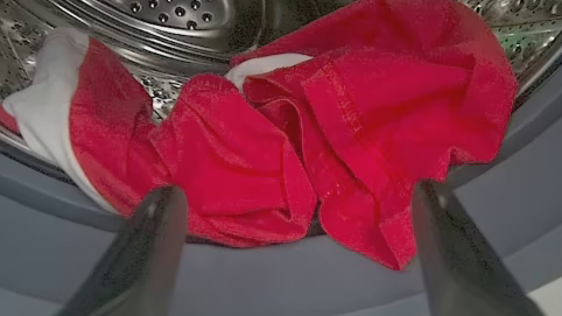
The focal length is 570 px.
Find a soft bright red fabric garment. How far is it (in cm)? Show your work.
Position in the image: (350, 125)
Endpoints: (76, 84), (499, 146)
Size in pixels = √((499 - 76)² + (146 - 84)²) = 428 px
True size ≈ 19.9 cm
Distance = focal length · true size / size in pixels = 570 · 19.9 / 428 = 26.5 cm
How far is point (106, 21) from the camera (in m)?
0.534
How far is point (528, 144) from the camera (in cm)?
24.3
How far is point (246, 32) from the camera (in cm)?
54.2
